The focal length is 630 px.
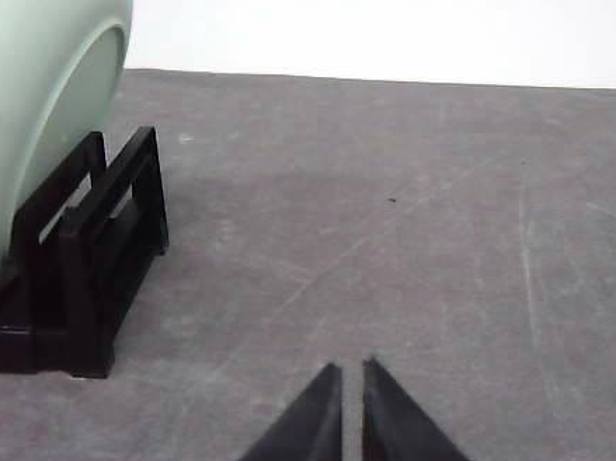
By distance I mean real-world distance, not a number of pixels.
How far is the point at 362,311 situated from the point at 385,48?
1.354ft

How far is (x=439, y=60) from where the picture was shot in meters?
0.68

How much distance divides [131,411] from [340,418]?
7.94 inches

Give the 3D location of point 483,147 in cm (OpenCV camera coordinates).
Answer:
(15.3, -7.2, 54.3)

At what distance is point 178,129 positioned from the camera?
56.0 centimetres

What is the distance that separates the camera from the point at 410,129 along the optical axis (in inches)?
22.65

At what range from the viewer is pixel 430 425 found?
0.10 meters

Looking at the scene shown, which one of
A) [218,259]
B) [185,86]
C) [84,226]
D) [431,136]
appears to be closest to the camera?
[84,226]

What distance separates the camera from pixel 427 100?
2.123 ft

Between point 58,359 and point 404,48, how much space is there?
501 millimetres

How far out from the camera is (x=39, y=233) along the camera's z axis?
28.2 cm

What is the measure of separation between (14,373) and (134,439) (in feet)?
0.24

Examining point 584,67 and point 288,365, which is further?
point 584,67

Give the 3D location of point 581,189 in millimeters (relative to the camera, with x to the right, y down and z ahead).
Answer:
(210, -31, 476)

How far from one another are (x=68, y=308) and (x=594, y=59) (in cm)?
60.0

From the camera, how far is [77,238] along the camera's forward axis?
0.867ft

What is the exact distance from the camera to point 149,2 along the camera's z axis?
67.2 cm

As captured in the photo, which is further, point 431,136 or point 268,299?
point 431,136

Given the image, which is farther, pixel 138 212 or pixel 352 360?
pixel 138 212

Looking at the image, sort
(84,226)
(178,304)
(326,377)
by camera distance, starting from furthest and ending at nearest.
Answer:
(178,304)
(84,226)
(326,377)

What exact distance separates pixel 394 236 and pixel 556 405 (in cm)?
16.0

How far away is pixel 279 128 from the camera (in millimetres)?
570

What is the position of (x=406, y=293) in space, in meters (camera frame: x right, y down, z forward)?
(0.056, 0.036, 0.358)
